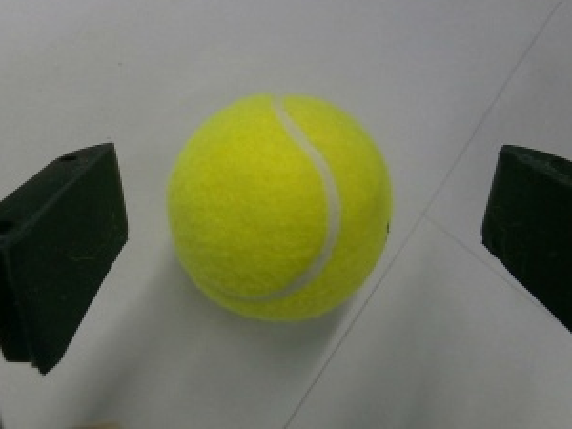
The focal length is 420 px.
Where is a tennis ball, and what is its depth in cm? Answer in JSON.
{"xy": [279, 195], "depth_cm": 9.4}
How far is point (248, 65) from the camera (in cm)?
18.5
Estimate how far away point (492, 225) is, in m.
0.09
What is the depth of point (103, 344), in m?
0.13
